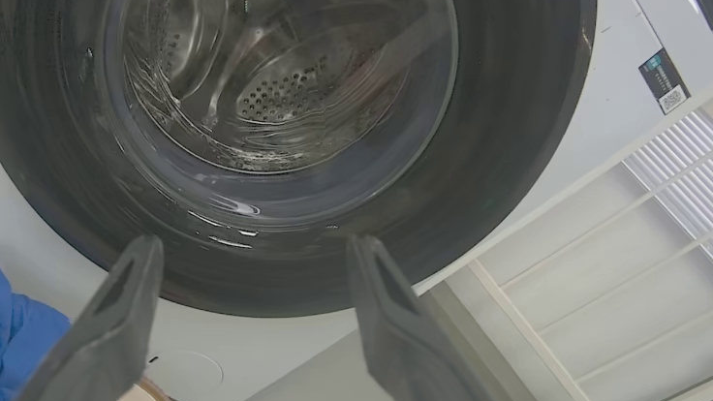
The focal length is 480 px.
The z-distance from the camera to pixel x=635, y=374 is 186.6 cm.
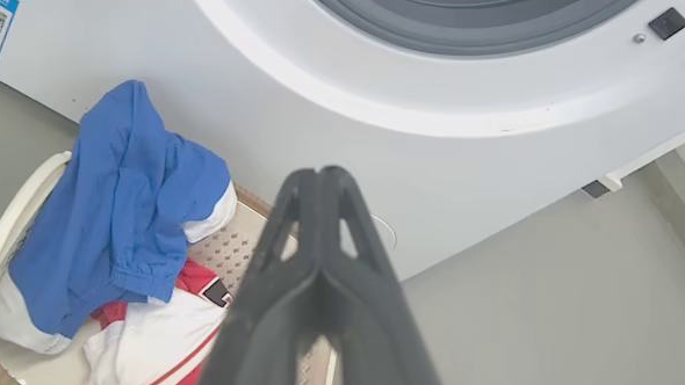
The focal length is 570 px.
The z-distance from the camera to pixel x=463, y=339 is 87.6 cm.
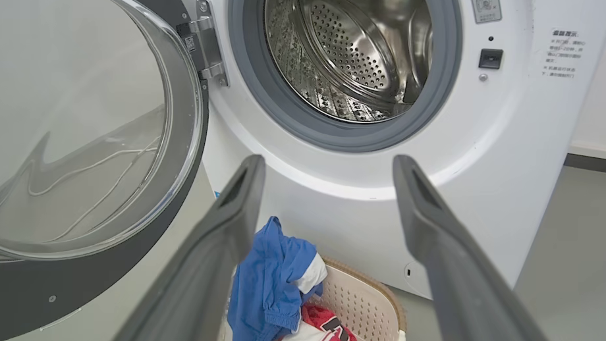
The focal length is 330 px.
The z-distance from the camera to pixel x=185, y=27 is 47.9 cm.
